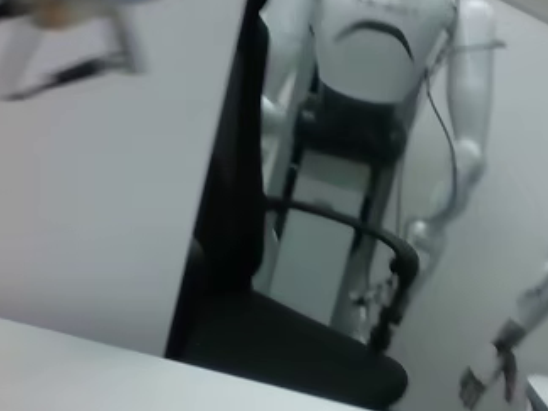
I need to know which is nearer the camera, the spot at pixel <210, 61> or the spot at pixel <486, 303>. The spot at pixel <210, 61>
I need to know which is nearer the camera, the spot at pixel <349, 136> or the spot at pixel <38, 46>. The spot at pixel <38, 46>
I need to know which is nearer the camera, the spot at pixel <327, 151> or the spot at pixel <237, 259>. The spot at pixel <237, 259>
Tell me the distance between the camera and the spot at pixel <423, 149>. 2.73 m
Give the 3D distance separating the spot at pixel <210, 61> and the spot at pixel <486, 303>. 2.25 m
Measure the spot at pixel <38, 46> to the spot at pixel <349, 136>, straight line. 1.75 m
